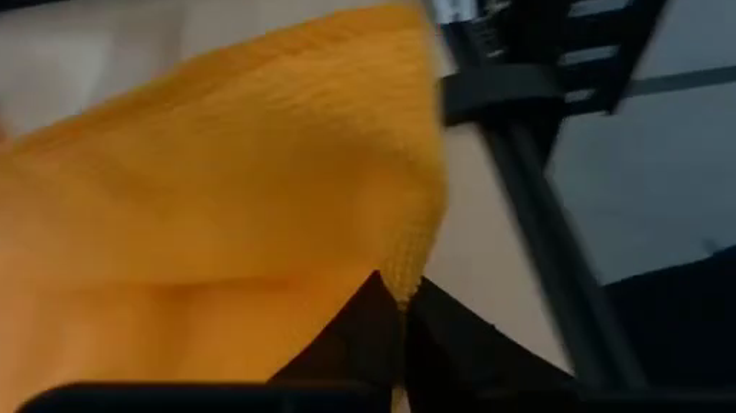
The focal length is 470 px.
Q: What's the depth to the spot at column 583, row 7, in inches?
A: The spot at column 583, row 7 sits about 14.3 in away.
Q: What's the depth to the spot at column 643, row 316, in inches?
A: The spot at column 643, row 316 sits about 15.6 in away.
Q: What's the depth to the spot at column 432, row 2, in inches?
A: The spot at column 432, row 2 sits about 10.5 in away.
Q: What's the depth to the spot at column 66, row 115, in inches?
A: The spot at column 66, row 115 sits about 9.7 in away.
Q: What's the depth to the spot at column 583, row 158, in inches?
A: The spot at column 583, row 158 sits about 46.8 in away.
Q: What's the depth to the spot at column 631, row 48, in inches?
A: The spot at column 631, row 48 sits about 15.8 in away.
